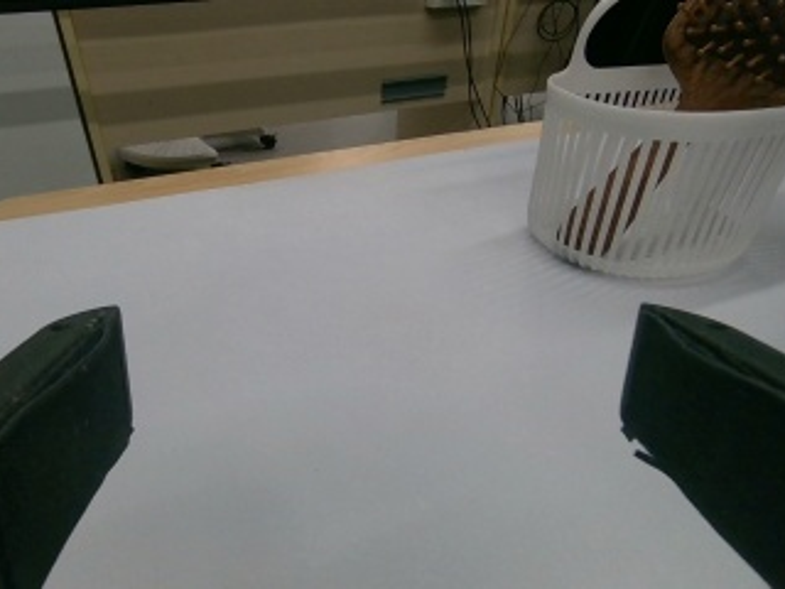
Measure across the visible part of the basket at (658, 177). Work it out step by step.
Physical span: about 12.4 cm
Opposite edges: (546, 111), (766, 207)
Span in the image = sqrt((766 - 546)^2 + (207 - 111)^2) = 240 px
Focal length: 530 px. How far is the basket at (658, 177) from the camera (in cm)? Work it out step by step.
Distance = focal length * physical span / span in the image = 530 * 12.4 / 240 = 27.4 cm
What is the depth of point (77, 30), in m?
1.18
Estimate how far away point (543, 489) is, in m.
0.19
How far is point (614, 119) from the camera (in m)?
0.26
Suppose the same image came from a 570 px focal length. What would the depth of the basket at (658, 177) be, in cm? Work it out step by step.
Distance = focal length * physical span / span in the image = 570 * 12.4 / 240 = 29.4 cm
